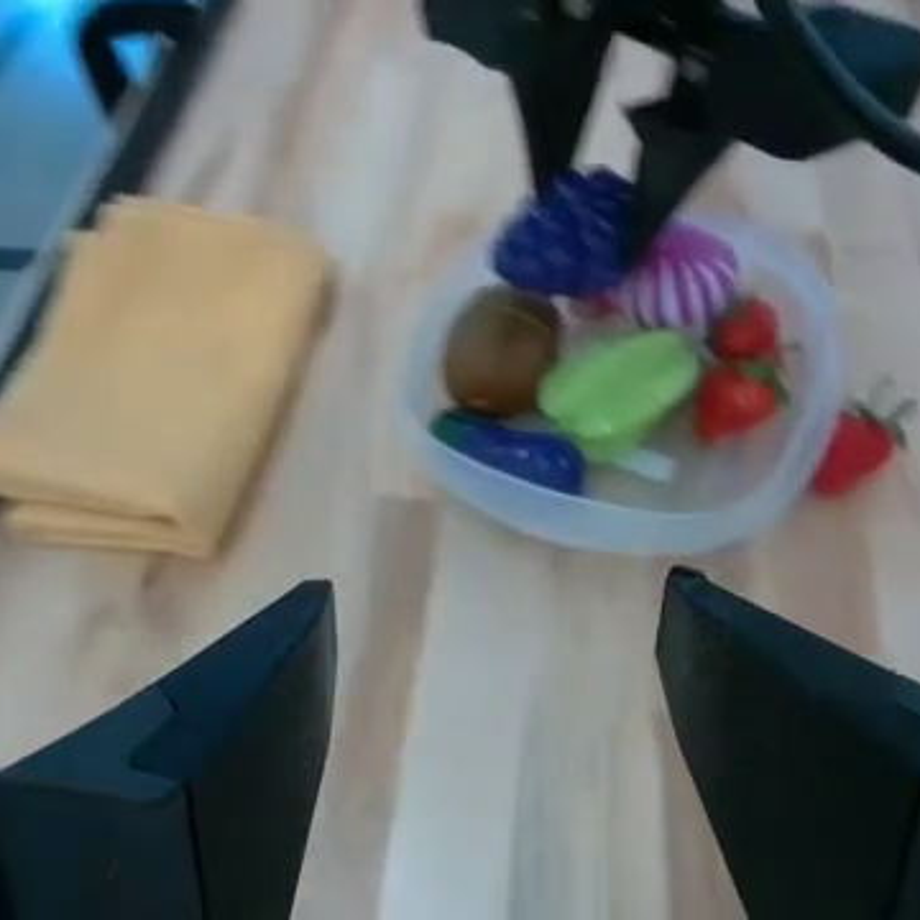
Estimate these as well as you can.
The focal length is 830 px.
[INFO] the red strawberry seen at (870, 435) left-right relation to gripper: right
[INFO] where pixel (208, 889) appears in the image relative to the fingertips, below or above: below
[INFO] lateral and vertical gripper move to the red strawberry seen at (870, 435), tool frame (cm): 17.1 to the right / 4.4 down
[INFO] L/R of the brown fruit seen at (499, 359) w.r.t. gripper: right
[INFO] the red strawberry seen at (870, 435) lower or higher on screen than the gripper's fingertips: higher
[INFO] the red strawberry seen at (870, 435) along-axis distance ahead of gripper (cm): 21.7
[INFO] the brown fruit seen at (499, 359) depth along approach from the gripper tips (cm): 24.9
